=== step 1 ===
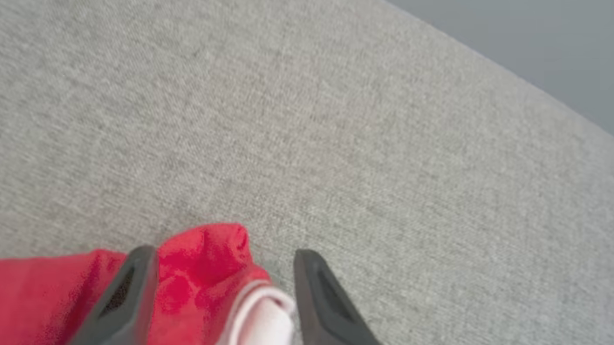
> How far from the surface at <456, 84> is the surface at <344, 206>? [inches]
3.0 inches
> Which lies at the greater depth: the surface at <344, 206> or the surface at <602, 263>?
the surface at <602, 263>
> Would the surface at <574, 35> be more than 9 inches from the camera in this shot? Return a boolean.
true
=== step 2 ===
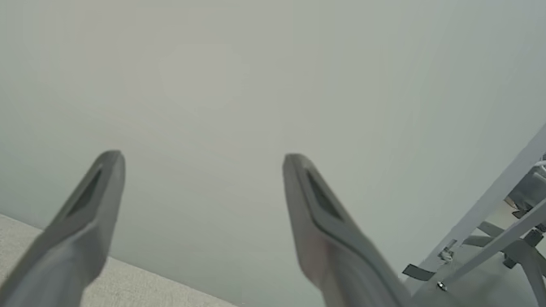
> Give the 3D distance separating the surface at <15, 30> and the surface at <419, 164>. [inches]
22.0 inches
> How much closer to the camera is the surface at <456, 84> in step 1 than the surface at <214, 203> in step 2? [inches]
15.7 inches
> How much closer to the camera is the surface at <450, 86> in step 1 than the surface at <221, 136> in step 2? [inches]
14.0 inches
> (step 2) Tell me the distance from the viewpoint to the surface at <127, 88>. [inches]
19.6 inches
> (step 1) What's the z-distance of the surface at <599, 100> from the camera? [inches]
17.8 inches
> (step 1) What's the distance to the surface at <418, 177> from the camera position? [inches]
6.2 inches
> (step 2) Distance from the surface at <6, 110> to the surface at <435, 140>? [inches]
22.7 inches
